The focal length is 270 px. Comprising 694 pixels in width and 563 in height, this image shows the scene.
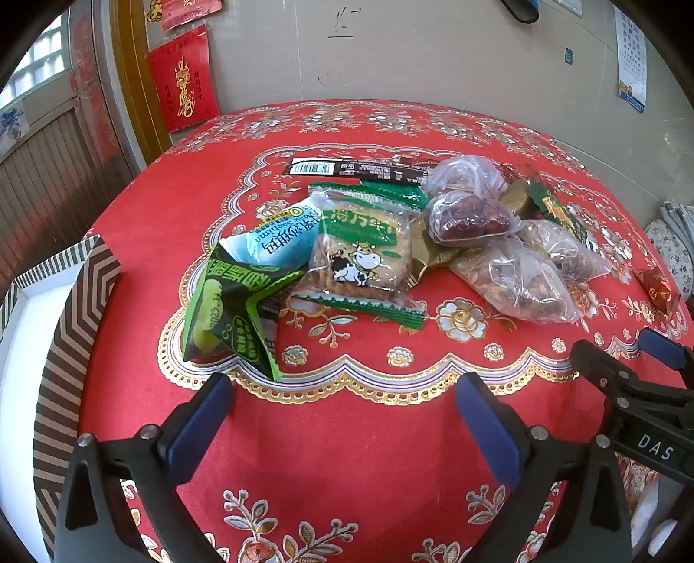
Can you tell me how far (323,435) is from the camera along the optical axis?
0.101 m

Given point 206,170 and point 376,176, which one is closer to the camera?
point 376,176

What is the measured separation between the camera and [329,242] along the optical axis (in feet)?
0.390

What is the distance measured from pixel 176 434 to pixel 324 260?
0.091 m

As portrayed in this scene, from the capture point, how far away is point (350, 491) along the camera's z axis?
0.086 m

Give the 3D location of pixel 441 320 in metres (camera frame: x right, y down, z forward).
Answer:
(0.053, 0.012, 0.134)

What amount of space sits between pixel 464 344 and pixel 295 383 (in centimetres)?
8.6

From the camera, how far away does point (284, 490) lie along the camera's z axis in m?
0.086

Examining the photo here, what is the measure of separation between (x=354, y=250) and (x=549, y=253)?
0.124m

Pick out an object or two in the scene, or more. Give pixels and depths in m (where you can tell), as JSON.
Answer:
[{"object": "cow-print biscuit pack", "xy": [359, 256], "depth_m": 0.119}, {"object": "red tablecloth", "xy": [347, 433], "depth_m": 0.102}, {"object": "striped box", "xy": [65, 346]}, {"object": "green triangular packet", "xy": [229, 312], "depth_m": 0.098}, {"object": "blue packet", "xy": [277, 242], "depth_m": 0.135}]

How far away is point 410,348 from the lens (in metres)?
0.125

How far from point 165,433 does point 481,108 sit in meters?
0.726

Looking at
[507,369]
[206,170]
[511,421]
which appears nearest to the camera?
[511,421]

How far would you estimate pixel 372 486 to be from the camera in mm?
87

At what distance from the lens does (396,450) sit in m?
0.097

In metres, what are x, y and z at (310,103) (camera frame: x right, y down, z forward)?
(-0.067, -0.407, 0.445)

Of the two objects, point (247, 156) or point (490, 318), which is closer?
point (490, 318)

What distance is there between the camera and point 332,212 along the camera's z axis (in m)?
0.124
